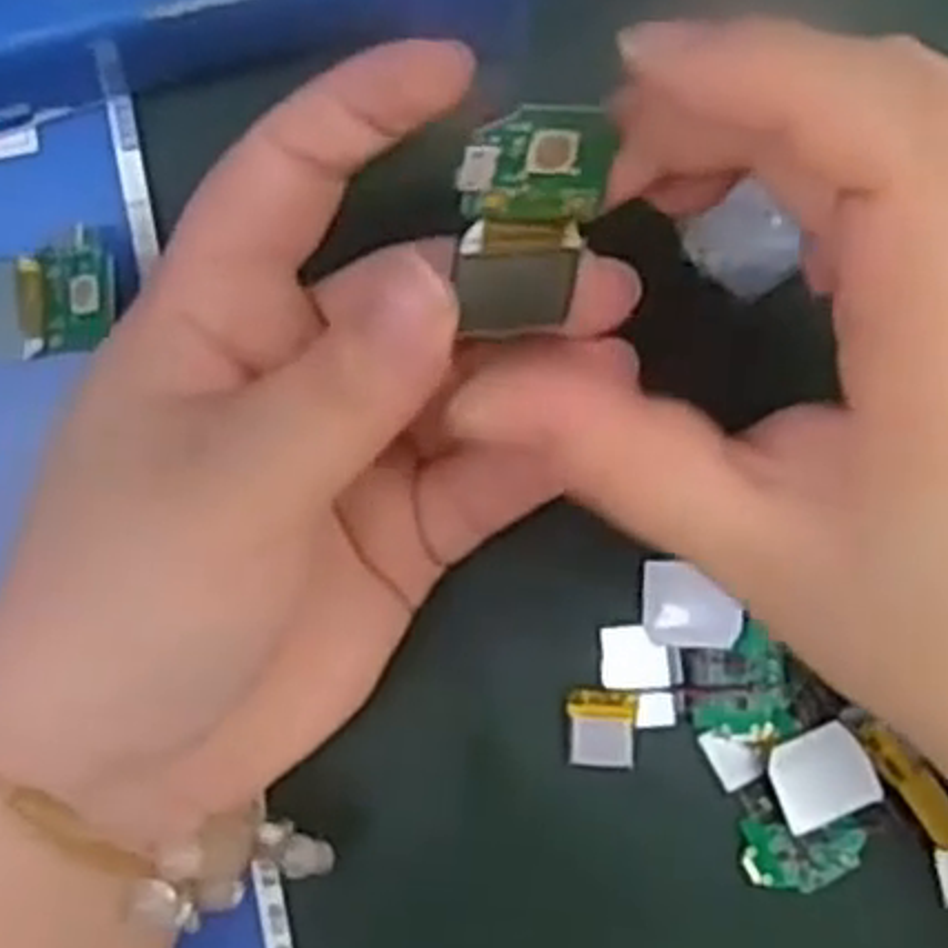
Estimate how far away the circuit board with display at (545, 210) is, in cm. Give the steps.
Opposite edges: (532, 106), (532, 336)
Real size ≈ 3.5 cm
Size in pixels = 336 - 106 = 230 px
Focal length ≈ 1480 px
Distance from the camera = focal length × real size / size in pixels = 1480 × 3.5 / 230 = 22.5 cm
